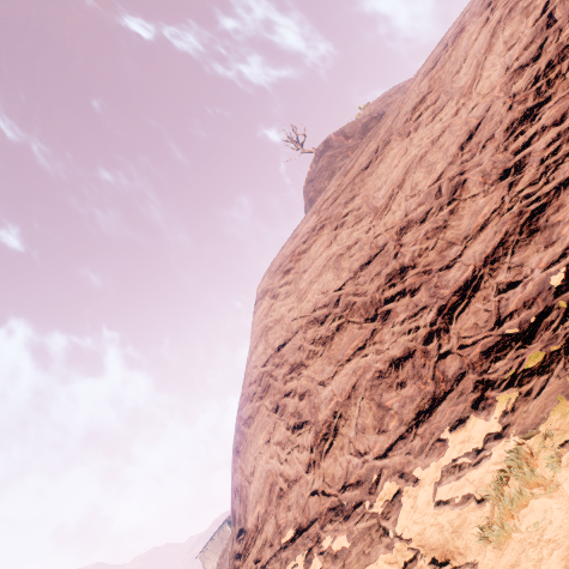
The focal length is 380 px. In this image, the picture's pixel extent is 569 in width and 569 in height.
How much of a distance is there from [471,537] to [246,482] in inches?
266

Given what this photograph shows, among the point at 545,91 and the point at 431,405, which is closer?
the point at 431,405

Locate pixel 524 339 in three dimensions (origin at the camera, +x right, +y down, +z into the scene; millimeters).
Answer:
(2220, 508, 3335)

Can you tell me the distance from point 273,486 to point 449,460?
463 centimetres

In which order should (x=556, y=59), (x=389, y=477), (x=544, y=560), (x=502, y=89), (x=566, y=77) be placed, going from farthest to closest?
1. (x=502, y=89)
2. (x=556, y=59)
3. (x=566, y=77)
4. (x=389, y=477)
5. (x=544, y=560)

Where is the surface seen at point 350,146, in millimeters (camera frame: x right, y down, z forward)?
(4431, -8970, 25080)

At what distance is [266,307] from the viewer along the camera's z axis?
12391mm

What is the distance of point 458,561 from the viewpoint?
2.29 meters

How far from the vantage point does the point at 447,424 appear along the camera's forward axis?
147 inches

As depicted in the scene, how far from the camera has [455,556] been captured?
2357 mm

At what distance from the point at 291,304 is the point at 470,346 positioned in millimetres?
6700

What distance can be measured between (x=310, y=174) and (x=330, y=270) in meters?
19.0

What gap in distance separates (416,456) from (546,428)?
1931 millimetres

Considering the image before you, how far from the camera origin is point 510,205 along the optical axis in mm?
4885

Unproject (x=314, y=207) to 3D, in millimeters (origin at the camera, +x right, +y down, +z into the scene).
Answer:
(1237, -2951, 14904)

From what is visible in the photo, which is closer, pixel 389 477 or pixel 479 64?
pixel 389 477

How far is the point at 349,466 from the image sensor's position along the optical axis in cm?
520

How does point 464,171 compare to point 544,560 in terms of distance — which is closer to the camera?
point 544,560

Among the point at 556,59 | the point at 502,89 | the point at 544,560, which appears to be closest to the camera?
the point at 544,560

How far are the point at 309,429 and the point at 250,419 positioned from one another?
2958mm

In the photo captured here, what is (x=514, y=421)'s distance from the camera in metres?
2.79

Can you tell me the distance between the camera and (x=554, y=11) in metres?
5.88

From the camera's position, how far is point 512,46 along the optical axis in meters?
6.69
